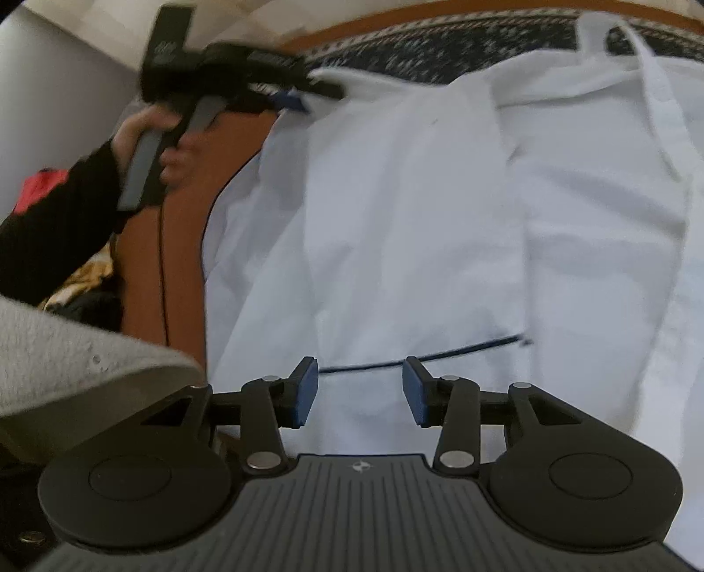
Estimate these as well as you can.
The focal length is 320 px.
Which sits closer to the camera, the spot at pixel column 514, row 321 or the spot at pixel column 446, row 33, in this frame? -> The spot at pixel column 514, row 321.
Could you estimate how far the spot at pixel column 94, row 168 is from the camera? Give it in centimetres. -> About 20.8 cm.
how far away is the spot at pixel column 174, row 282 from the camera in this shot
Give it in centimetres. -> About 41.3 cm.
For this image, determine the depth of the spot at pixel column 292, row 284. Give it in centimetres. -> About 26.5 cm.
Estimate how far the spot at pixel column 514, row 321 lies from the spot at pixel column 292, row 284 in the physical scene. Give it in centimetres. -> About 17.0 cm.
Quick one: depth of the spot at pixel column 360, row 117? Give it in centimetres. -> About 27.2 cm.
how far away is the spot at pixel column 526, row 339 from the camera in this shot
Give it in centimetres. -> About 17.2 cm.
